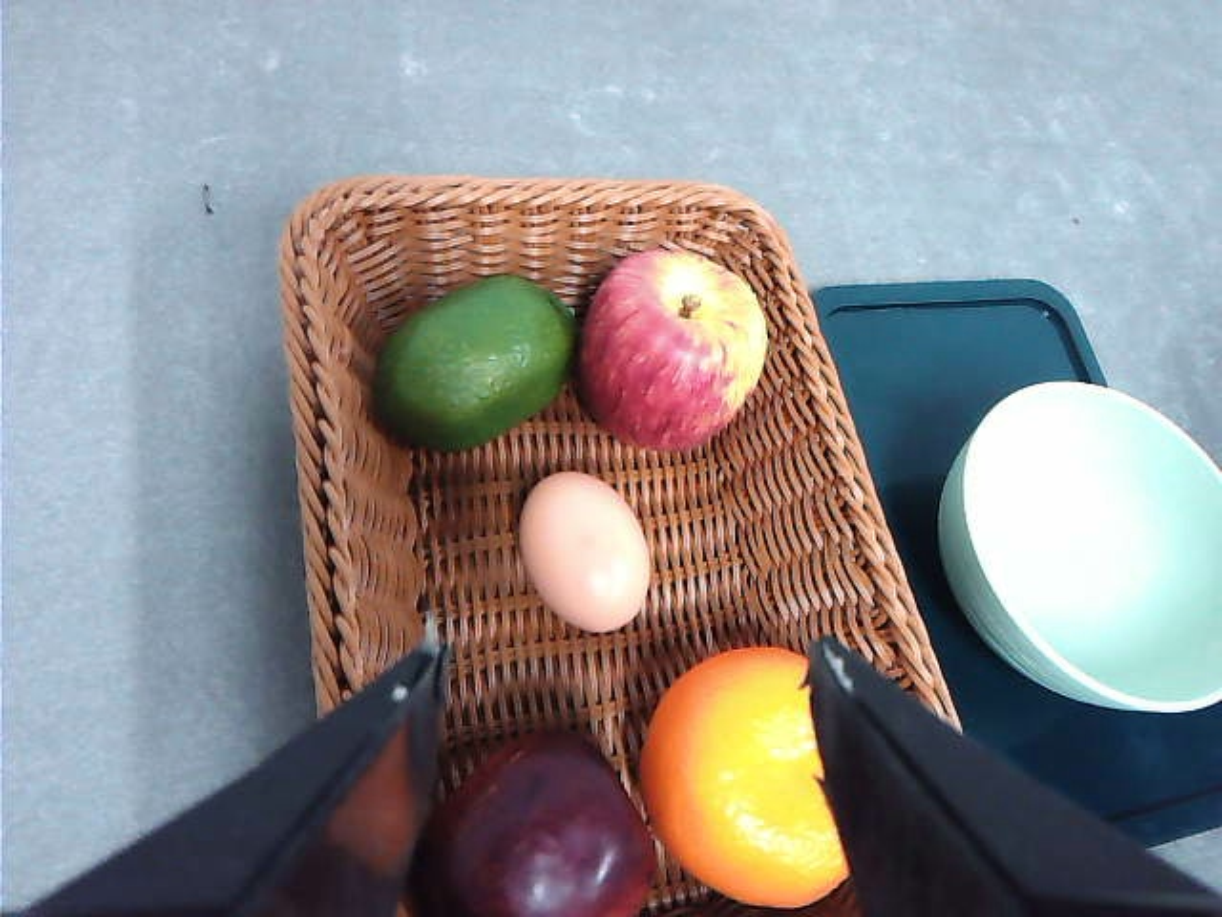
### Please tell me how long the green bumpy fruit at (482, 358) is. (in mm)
approx. 80 mm

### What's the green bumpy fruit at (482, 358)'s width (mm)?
approx. 51 mm

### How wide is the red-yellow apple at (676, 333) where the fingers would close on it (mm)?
approx. 67 mm

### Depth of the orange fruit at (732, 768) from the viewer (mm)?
approx. 262 mm

